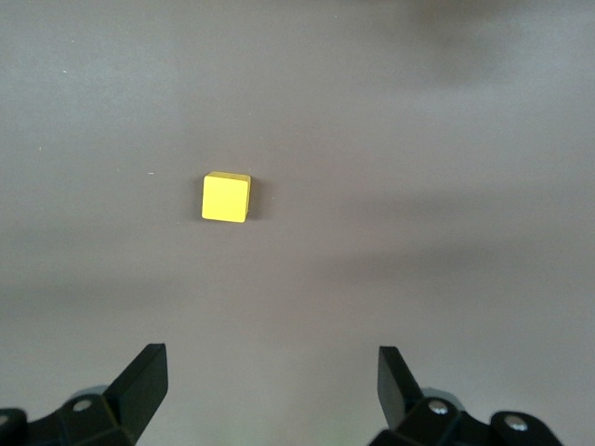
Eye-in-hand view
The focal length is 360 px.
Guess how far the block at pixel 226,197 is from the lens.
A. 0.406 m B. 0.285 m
A
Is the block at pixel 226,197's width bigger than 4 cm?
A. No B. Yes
B
